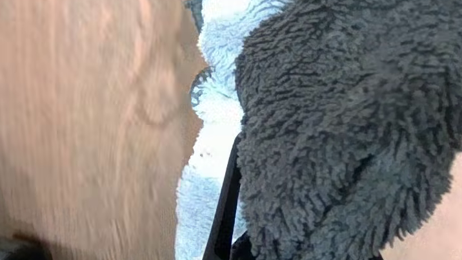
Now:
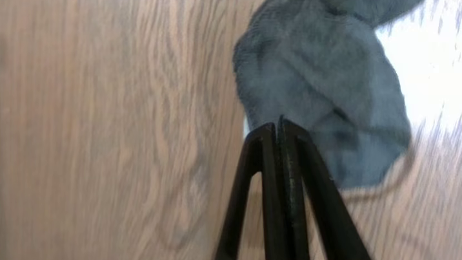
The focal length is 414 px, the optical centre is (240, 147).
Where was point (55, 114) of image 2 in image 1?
out of view
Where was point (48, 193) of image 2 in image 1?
[27, 59]
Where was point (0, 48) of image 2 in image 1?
out of view
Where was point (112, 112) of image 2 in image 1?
out of view
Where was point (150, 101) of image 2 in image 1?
out of view
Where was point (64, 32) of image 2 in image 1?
out of view
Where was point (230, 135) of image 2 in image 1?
out of view
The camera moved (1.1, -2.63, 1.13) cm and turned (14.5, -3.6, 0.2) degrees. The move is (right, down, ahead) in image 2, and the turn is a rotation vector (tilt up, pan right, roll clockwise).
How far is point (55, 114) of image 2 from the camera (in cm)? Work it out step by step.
Same point in image 1: out of view, so can't triangulate
Estimated depth ≈ 40.0 cm
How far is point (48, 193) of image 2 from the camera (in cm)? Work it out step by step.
Same point in image 1: (27, 59)
Lens distortion: small
With the camera's turn undone = (27, 59) rotated by (-14.5, 3.6, -0.2) degrees = (63, 167)
Shift in y = 167 - 193 = -26 px
Pixels from centre = 167 - 147 = 20 px
Depth = (focal length * move down - pixels from centre * move ahead) / shift = (414 * (-2.63) - 20 * 1.13) / (-26) = (-1088.82 - 22.6) / (-26) = -1111.42 / (-26) = 42.7 cm
